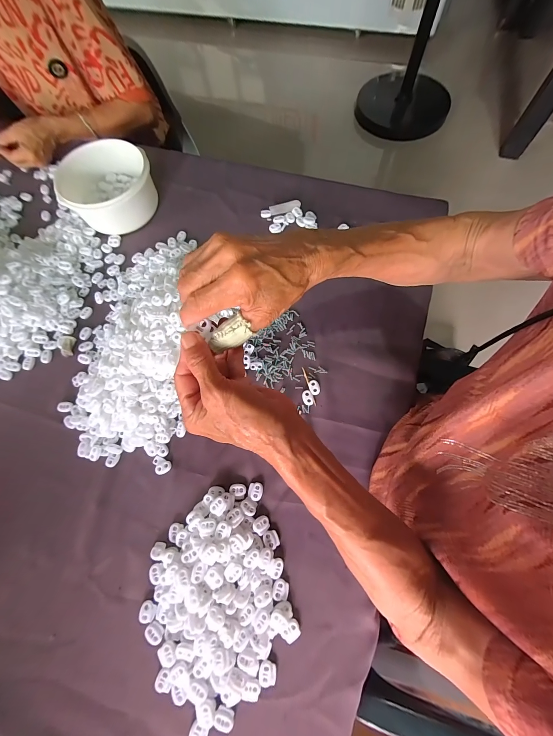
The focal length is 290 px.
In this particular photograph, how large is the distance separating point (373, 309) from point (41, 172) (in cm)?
72.8

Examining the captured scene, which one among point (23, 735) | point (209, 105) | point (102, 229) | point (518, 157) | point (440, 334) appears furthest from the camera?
point (209, 105)

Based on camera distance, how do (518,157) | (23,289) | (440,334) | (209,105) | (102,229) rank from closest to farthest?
(23,289)
(102,229)
(440,334)
(518,157)
(209,105)

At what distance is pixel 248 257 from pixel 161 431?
0.302m

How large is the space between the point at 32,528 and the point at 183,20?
2305mm

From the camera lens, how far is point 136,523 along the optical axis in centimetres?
37.9

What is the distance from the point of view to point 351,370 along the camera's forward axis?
43.9cm

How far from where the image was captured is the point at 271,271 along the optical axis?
0.203 metres

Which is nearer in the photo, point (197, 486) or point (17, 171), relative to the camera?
point (197, 486)

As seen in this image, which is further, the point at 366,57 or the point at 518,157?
the point at 366,57

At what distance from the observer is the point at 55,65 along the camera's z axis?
1.835ft

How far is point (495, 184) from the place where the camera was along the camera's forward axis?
4.268ft

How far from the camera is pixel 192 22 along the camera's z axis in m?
1.478

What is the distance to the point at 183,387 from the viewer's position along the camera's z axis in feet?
0.758

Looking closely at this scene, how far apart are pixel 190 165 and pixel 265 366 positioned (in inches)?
18.37

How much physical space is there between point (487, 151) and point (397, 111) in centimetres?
42.3

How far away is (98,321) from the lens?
0.480m

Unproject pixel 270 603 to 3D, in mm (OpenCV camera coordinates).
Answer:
(-8, 283, 343)

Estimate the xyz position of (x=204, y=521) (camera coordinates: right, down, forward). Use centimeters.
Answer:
(-9.1, 19.3, 36.0)

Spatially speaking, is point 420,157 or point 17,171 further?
point 420,157

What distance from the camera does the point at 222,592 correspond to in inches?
13.34

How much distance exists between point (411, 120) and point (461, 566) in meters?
1.688

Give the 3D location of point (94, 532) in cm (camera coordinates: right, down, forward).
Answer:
(-24.3, 21.9, 38.1)
